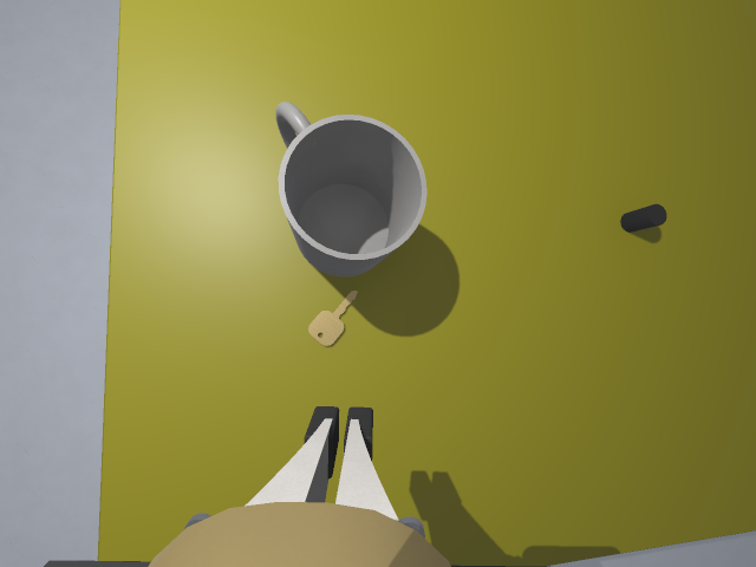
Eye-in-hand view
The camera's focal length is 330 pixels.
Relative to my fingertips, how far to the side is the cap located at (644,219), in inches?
right: 9.9 in

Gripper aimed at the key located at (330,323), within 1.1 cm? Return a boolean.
false

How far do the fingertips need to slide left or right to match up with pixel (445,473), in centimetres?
right: 7.0 cm

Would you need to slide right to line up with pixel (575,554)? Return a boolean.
true

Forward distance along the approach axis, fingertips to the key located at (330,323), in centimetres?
about 13.3 cm

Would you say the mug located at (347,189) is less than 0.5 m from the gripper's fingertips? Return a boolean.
true

